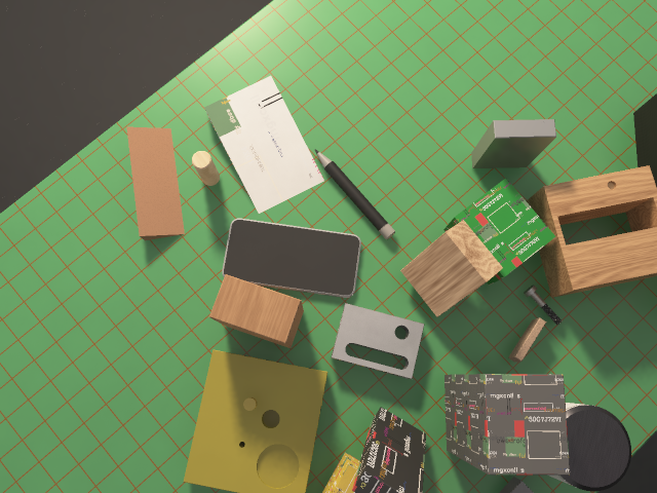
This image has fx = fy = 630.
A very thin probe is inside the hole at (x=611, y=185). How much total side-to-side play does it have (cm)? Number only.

0.9

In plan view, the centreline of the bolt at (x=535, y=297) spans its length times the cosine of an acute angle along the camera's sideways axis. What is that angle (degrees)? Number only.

50

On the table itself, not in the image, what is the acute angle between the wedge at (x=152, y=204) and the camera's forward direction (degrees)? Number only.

14

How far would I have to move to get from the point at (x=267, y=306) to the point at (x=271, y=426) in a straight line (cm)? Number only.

14.6

